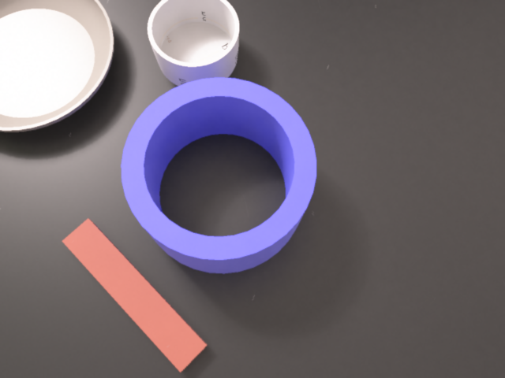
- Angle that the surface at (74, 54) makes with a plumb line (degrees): 90
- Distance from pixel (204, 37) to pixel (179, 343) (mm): 194
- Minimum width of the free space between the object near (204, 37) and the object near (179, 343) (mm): 101
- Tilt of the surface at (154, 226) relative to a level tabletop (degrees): 0
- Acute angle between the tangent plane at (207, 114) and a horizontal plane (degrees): 90
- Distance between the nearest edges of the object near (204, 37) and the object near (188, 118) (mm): 20
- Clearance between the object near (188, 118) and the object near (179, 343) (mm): 18
